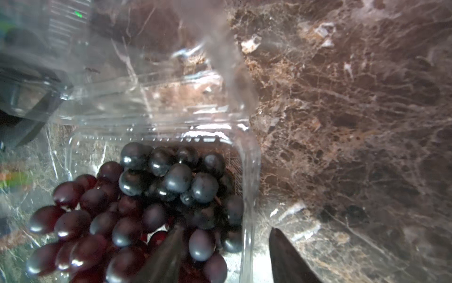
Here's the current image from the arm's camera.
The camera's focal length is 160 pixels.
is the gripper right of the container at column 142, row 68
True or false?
true
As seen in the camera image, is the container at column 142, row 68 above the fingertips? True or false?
true
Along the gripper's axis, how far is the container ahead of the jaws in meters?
0.142
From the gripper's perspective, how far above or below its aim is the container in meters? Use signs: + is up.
0.080
